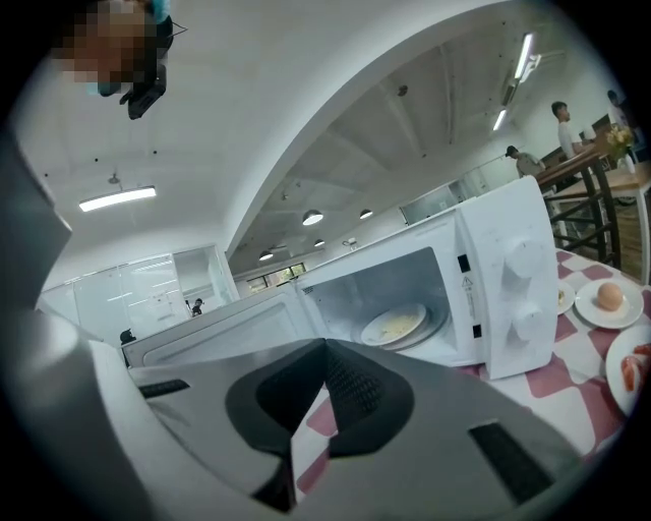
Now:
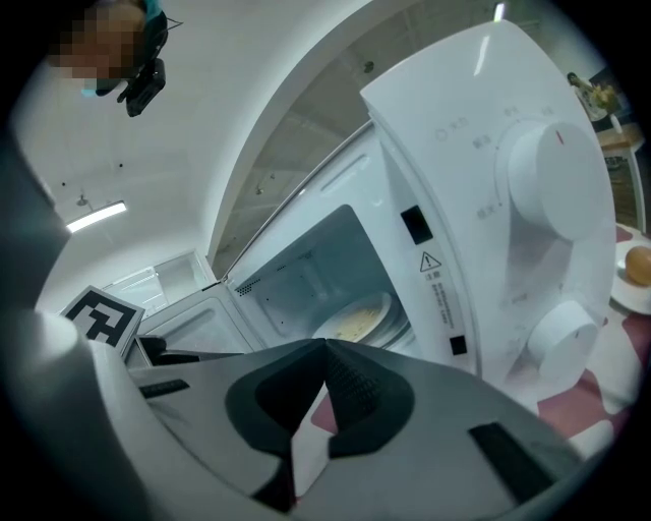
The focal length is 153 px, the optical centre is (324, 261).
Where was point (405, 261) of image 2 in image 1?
[455, 280]
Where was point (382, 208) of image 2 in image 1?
[449, 252]
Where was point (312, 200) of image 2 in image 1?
[408, 240]
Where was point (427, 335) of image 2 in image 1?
[461, 324]
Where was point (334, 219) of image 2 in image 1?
[417, 252]
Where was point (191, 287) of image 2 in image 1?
[204, 278]
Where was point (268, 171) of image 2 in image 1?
[294, 179]
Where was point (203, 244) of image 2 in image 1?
[225, 240]
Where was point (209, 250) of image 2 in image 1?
[229, 247]
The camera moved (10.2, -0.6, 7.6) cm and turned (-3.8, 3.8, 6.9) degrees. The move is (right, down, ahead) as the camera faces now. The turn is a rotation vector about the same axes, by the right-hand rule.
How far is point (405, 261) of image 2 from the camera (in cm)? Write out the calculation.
Match in image 1: (455, 280)
Lens distortion: too large to triangulate
Estimated depth ≈ 9.2 cm
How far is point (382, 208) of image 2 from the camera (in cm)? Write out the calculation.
Match in image 1: (449, 252)
Lens distortion: too large to triangulate
Estimated depth ≈ 8.8 cm
